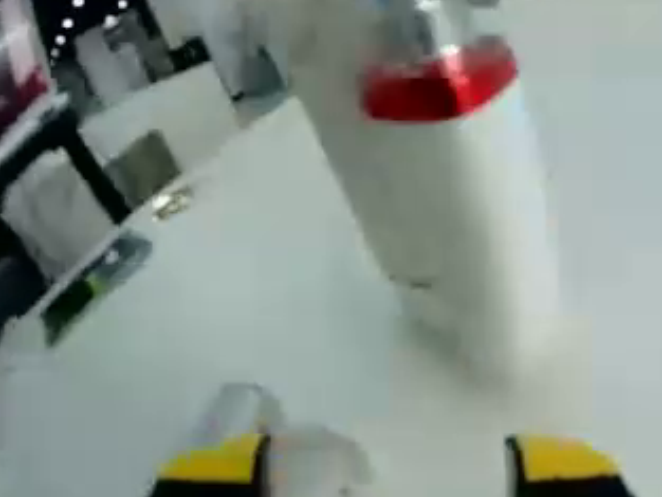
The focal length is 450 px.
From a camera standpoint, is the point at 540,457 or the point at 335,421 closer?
the point at 540,457

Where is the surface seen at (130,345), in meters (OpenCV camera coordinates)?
(-0.154, 0.073, 0.306)

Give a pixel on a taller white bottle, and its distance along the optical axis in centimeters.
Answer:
(318, 11), 12.2 centimeters

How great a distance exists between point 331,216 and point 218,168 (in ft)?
0.876

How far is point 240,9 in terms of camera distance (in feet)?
13.030

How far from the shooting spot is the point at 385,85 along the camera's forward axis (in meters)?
0.108

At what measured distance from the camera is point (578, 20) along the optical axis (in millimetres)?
509

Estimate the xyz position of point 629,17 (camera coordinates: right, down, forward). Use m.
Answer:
(0.409, -0.331, 0.455)

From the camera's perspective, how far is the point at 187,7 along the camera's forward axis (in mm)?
3869

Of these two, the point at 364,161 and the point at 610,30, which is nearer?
the point at 364,161

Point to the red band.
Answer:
(440, 85)

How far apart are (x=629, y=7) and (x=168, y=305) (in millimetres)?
738

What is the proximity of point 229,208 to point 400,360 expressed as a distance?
0.274 m

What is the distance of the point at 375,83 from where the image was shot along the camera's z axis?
0.367ft

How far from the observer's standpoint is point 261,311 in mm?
273

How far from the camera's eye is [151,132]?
1.837m

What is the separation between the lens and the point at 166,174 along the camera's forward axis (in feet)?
6.374

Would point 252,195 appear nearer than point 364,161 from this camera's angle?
No
